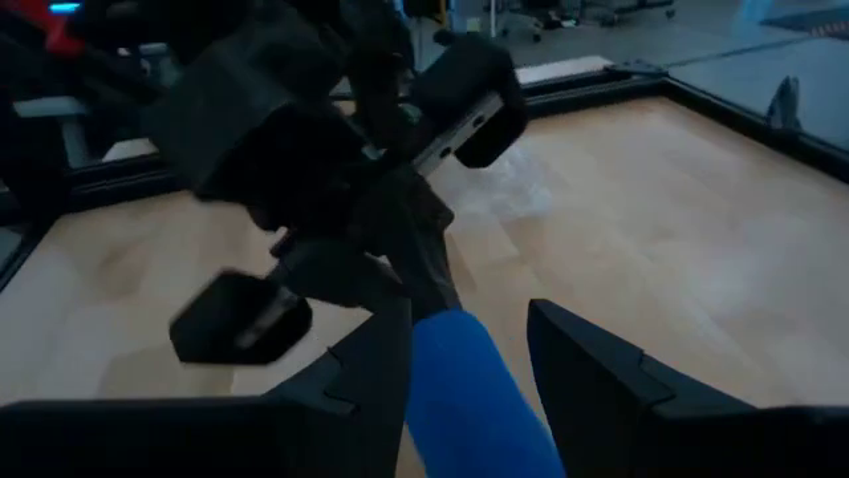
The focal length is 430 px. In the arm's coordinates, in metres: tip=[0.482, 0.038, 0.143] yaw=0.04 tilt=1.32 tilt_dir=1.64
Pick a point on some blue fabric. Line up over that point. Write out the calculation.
Blue fabric: at (482, 437)
Going straight down, the gripper lands at: (477, 416)
Offset right in the image ≈ 0.001 m
Offset up in the image ≈ -0.005 m
Image right, in the arm's axes = (cos(yaw), sin(yaw)) = (cos(0.04), sin(0.04)) = (0.999, 0.040)
Image up, in the arm's axes = (-sin(yaw), cos(yaw)) = (-0.040, 0.999)
Move = offset right × image right + offset up × image up = 0.001 × (0.999, 0.040) + (-0.005) × (-0.040, 0.999) = (0.001, -0.005) m
New position = tip + move = (0.482, 0.038) + (0.001, -0.005) = (0.483, 0.033) m
Distance to move = √(0.001² + (-0.005)²) = 0.005 m
Lined up to begin with (within 0.02 m)? 0.005 < 0.02, so yes
